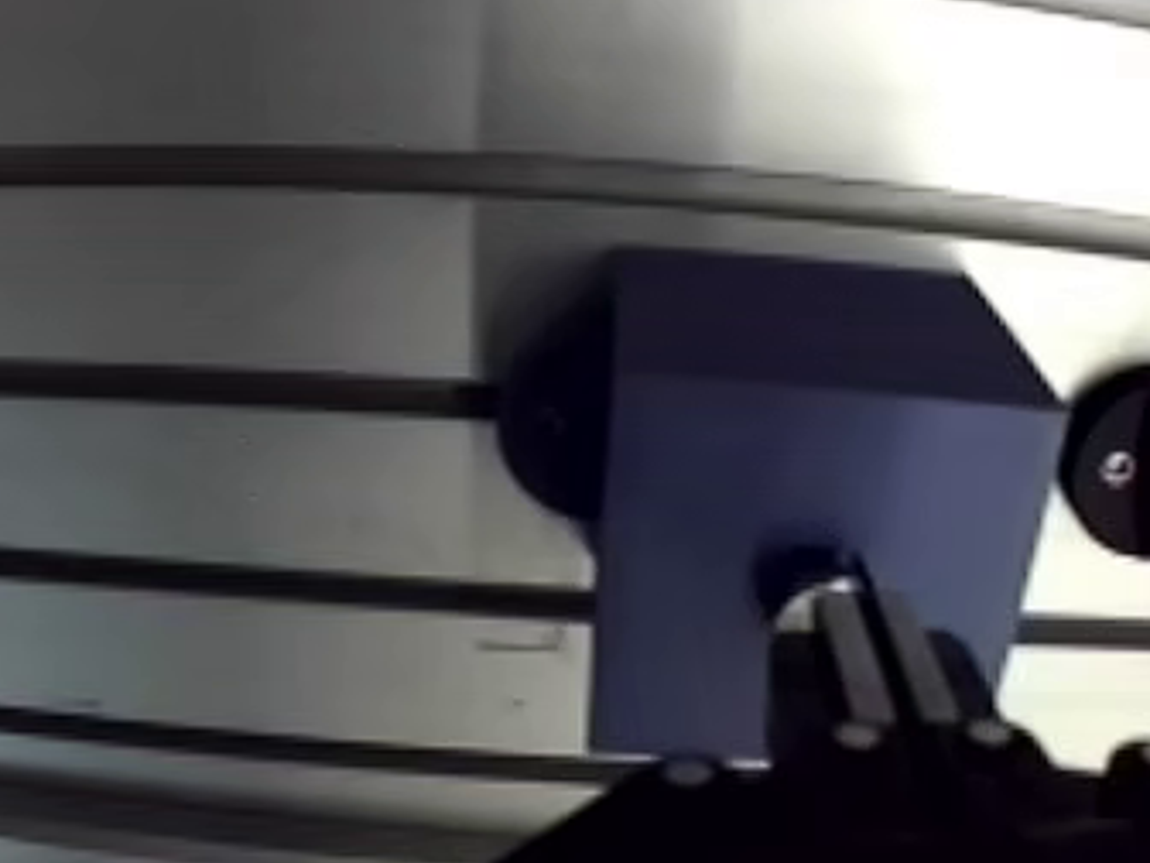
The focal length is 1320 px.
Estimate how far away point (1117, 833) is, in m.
0.111
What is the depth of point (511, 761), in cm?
33.5
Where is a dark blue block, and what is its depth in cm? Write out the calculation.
Position in the image: (833, 419)
Edge pixels: (605, 500), (1039, 522)
Apparent size = √((1039 − 605)² + (522 − 500)²) = 435 px
Real size ≈ 7.3 cm
Distance = focal length × real size ÷ apparent size = 1320 × 7.3 ÷ 435 = 22.2 cm
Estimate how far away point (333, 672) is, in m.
0.316
